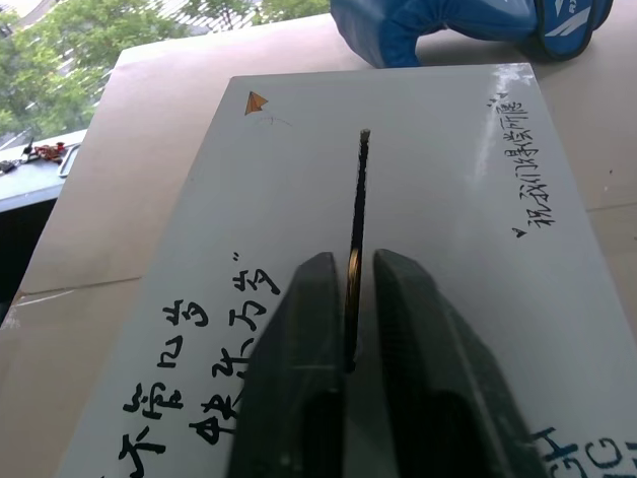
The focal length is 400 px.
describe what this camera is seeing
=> A dark gripper points at a thin dark stick over a white board with handwritten Chinese text and a small orange paper plane drawing, with a blue padded glove behind it and green trees outside at the upper left.
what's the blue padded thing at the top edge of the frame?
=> Looks like a boxing glove
what's the real distance the spot seen at (353, 286) to the point at (424, 115)
=> 3.0 inches
Camera-to-spot seen at (353, 286) range?
=> 4.1 inches
The point at (294, 127) vs the point at (226, 222), which is nearer the lens?
=> the point at (226, 222)
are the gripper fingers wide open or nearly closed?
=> The gripper fingers are nearly closed, with only a narrow gap between them.
